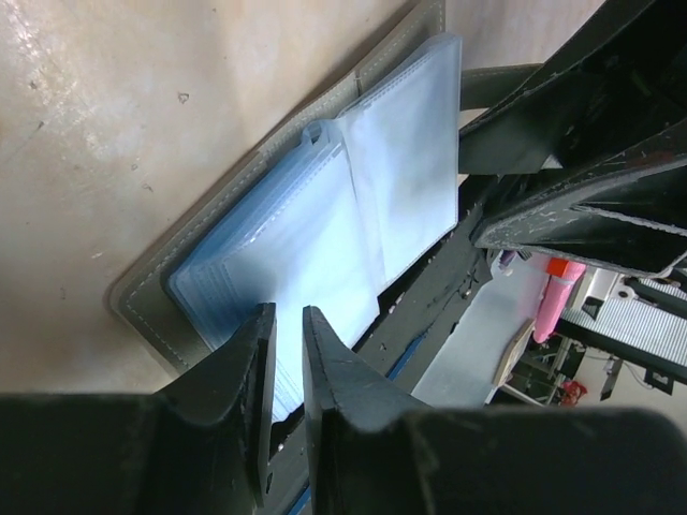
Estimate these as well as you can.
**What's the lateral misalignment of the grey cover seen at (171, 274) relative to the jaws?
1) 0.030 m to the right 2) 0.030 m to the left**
2) 0.030 m to the left

